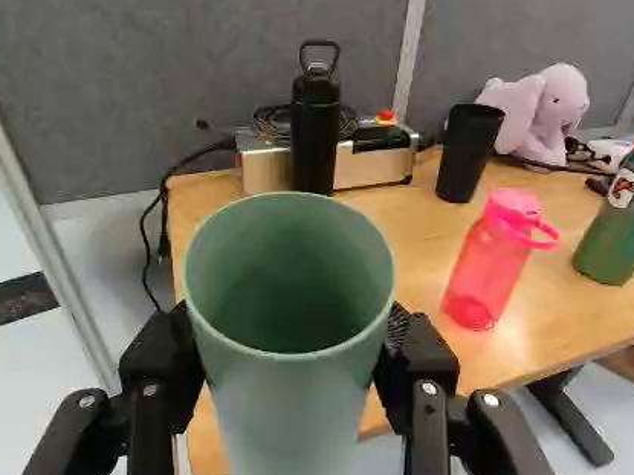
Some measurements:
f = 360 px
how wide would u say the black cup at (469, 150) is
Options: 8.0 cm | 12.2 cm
8.0 cm
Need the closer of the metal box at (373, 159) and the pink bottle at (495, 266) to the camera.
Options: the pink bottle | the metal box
the pink bottle
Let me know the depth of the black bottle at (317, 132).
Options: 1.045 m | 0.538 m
0.538 m
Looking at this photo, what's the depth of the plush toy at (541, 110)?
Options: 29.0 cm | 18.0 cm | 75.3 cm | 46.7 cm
75.3 cm
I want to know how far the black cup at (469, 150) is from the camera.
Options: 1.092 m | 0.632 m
0.632 m
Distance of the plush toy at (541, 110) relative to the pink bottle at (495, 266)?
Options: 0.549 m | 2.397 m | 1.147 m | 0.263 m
0.549 m
